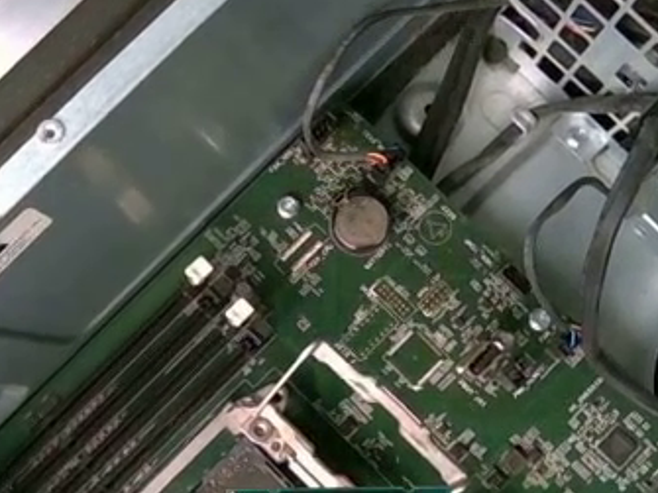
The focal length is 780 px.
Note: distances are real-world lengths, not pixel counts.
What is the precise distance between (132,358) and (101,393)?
0.057 feet

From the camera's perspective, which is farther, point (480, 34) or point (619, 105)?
point (480, 34)

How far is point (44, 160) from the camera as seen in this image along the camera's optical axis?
0.461 feet

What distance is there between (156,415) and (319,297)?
7.4 cm

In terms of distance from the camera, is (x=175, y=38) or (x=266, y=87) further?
(x=266, y=87)

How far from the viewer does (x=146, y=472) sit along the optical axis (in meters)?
0.274

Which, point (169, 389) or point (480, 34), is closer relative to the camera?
point (169, 389)

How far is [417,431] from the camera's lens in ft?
0.904

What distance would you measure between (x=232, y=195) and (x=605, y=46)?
0.452 feet

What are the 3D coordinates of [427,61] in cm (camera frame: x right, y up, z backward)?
(3.9, 7.3, -31.7)

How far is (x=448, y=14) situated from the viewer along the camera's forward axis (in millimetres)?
316

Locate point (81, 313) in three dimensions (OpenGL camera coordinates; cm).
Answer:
(-8.4, -2.3, -25.9)

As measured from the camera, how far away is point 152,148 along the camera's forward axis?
0.658 feet

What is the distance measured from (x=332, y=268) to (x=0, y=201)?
0.162 meters

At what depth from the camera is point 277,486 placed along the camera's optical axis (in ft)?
0.891

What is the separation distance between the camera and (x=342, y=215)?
0.288m

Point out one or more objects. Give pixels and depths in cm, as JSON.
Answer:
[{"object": "cpu cover", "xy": [393, 403], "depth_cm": 27.9}]

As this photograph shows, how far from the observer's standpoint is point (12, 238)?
0.176 meters
